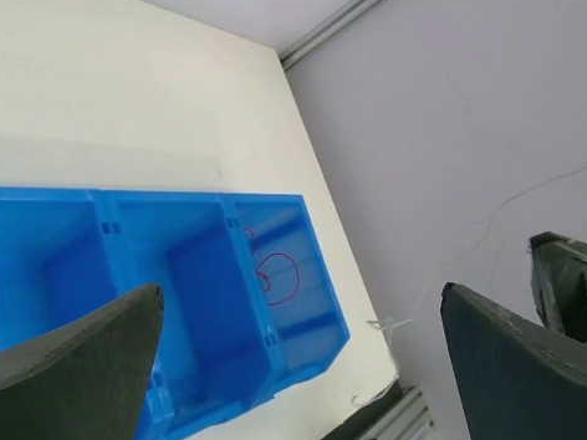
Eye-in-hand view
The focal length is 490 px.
**from the fingertips, is the blue three-compartment bin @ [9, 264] under 600 mm away**
yep

